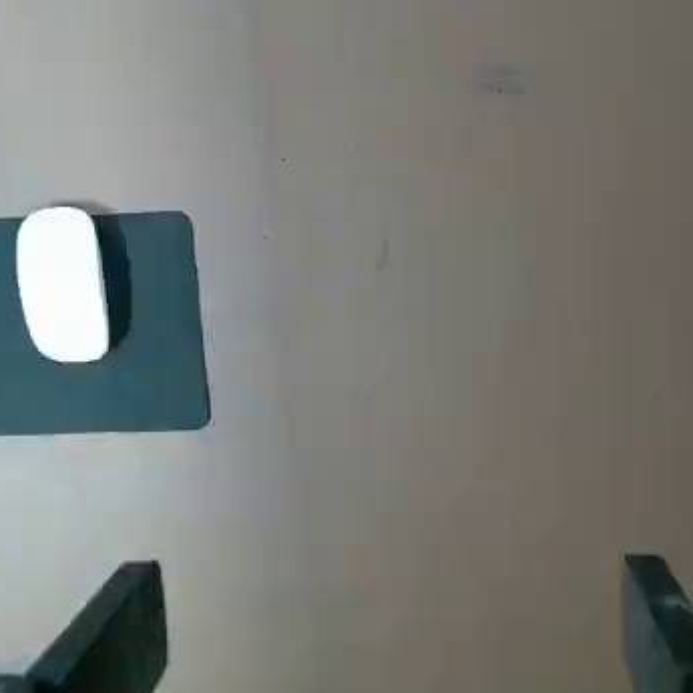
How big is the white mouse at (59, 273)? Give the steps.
Actual size ≈ 11.3 cm
Edge pixels: (51, 207), (71, 362)
Apparent size = √((71 − 51)² + (362 − 207)²) = 156 px
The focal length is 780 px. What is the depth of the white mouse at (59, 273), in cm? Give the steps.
Distance from the camera = focal length × actual size ÷ apparent size = 780 × 11.3 ÷ 156 = 56.5 cm
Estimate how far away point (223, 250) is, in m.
0.56
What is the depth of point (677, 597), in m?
0.12
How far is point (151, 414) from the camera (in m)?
0.58
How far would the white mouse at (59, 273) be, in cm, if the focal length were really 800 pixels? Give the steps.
Distance from the camera = focal length × actual size ÷ apparent size = 800 × 11.3 ÷ 156 = 57.9 cm
